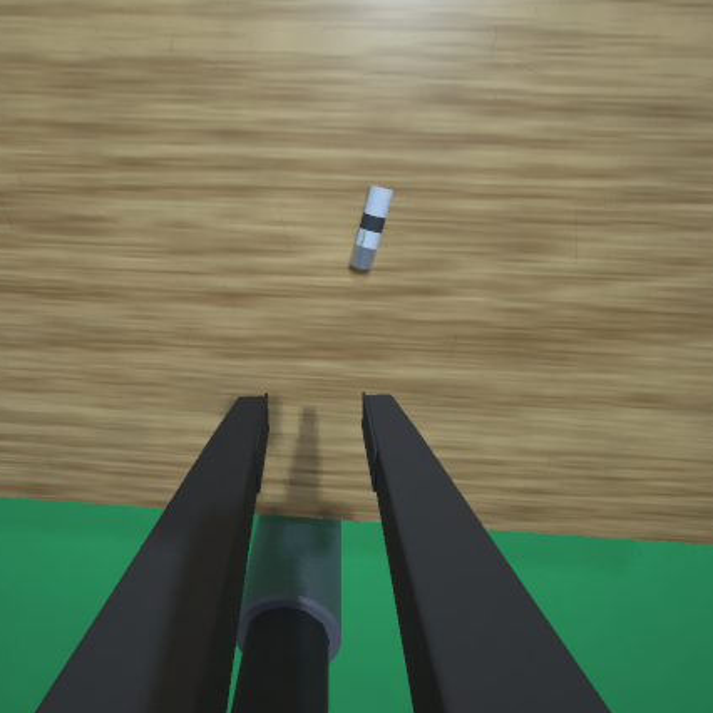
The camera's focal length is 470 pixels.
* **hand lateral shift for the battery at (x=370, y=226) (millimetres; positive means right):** +35
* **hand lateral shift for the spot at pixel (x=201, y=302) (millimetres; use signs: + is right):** -76
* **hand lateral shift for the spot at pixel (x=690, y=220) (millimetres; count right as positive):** +230
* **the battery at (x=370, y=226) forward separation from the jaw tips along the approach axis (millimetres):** 171
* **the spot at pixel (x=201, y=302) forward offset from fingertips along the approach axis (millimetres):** 189
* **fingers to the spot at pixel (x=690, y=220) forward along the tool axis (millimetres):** 174
